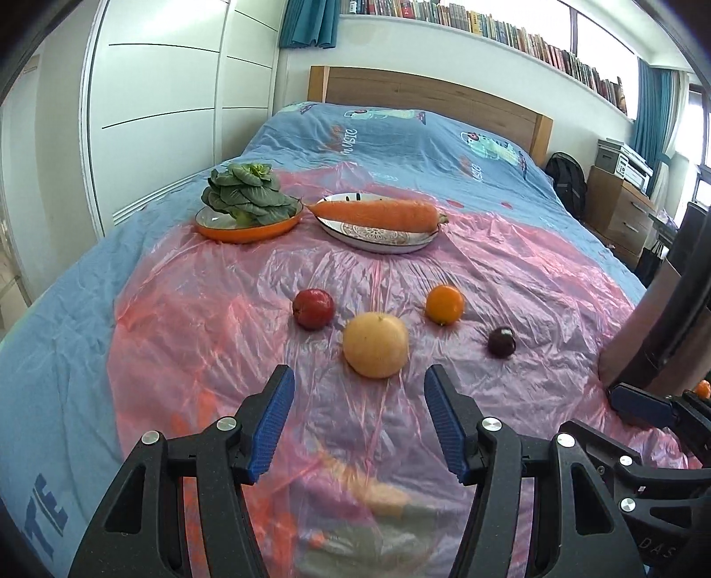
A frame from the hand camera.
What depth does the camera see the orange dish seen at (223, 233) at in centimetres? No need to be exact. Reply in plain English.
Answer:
Seen from the camera, the orange dish seen at (223, 233) lies at a depth of 32 centimetres.
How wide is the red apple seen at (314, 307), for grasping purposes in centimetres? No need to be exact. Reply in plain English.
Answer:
The red apple seen at (314, 307) is roughly 3 centimetres across.
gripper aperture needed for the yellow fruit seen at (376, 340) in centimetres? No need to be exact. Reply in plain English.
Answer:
Edge to edge, the yellow fruit seen at (376, 340) spans 5 centimetres.
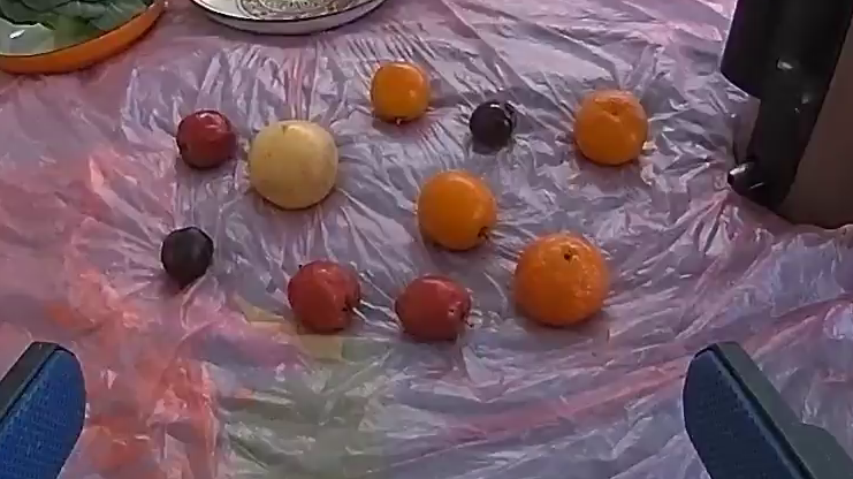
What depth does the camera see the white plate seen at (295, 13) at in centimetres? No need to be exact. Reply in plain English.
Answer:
Seen from the camera, the white plate seen at (295, 13) lies at a depth of 55 centimetres.
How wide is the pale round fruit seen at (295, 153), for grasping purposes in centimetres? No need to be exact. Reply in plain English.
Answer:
The pale round fruit seen at (295, 153) is roughly 5 centimetres across.
